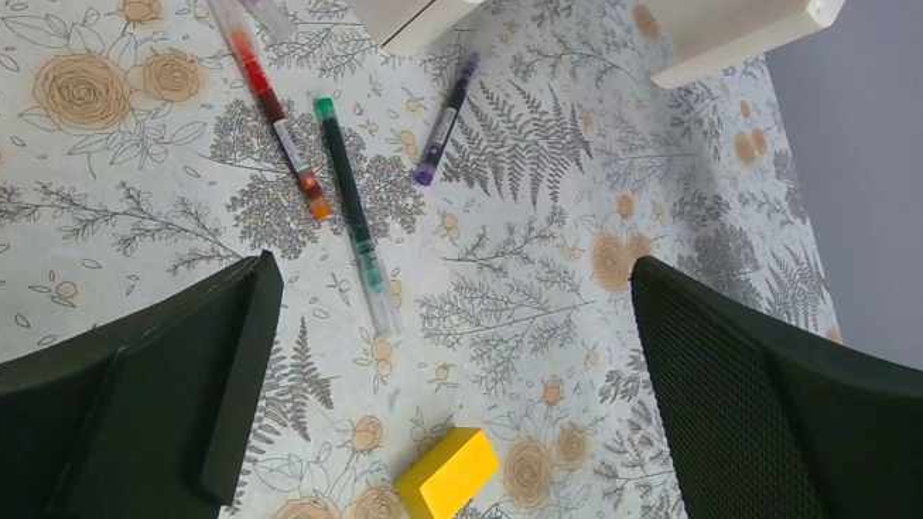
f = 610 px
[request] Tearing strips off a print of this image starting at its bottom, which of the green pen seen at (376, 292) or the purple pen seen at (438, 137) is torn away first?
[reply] the green pen
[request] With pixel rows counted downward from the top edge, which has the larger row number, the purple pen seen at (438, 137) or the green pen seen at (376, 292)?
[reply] the green pen
